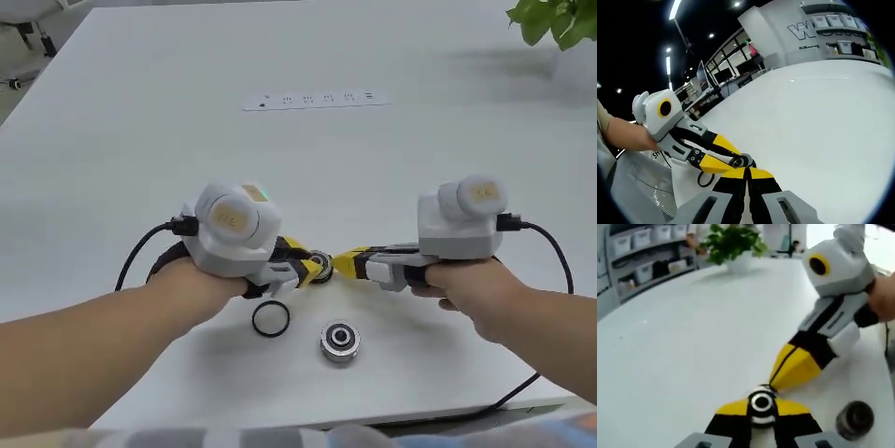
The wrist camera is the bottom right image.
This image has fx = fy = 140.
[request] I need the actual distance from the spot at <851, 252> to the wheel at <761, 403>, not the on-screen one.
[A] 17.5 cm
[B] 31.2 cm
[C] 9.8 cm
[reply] A
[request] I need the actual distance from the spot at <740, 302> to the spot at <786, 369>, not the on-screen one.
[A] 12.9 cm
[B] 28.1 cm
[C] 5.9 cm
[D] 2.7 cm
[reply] B
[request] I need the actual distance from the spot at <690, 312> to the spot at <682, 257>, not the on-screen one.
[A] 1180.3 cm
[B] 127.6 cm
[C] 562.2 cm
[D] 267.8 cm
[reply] D
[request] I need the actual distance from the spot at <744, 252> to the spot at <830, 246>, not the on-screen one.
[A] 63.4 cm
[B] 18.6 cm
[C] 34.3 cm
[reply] A
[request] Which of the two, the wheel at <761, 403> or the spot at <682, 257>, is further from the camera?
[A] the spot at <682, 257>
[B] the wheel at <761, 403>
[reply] A
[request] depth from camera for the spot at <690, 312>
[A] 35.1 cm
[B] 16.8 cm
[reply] A
